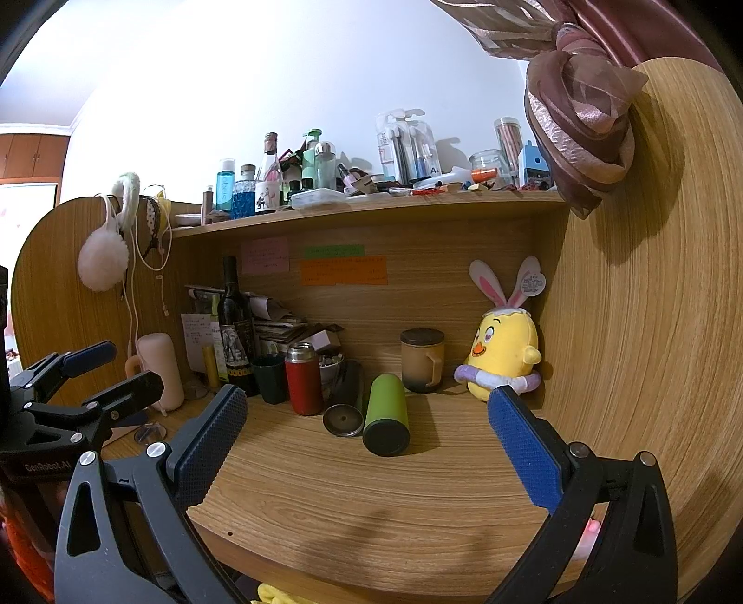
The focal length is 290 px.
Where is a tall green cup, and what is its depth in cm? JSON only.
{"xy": [385, 426], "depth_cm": 36.5}
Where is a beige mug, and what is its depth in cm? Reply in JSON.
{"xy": [156, 351], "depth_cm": 44.0}
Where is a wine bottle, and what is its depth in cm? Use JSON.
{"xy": [236, 319], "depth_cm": 53.1}
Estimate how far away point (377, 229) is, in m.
0.610
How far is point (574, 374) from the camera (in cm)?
31.5
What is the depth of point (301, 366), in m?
0.475
